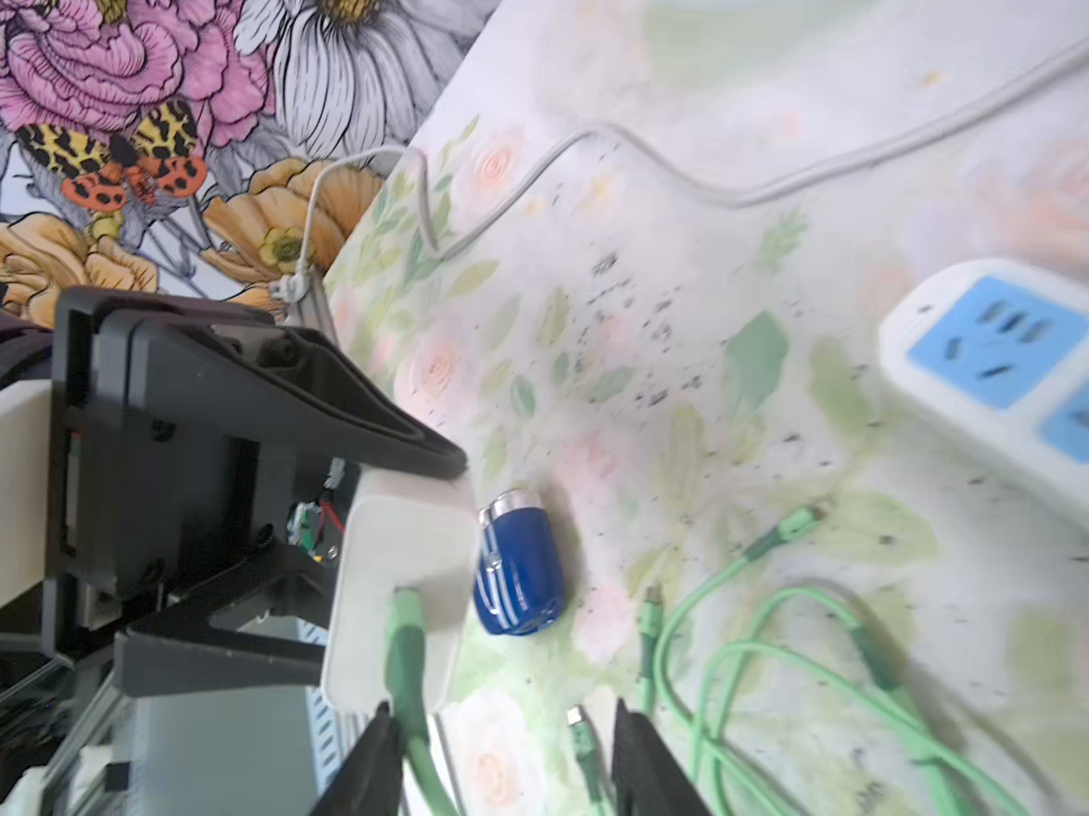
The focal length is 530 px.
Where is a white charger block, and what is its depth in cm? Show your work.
Location: (410, 527)
Edge pixels: (337, 581), (470, 602)
Size in the image = sqrt((470 - 337)^2 + (602 - 581)^2) = 135 px
True size: about 3.2 cm
Depth = focal length * true size / size in the image = 530 * 3.2 / 135 = 12.6 cm
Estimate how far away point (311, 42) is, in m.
0.547
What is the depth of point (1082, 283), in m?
0.187
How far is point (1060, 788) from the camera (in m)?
0.159
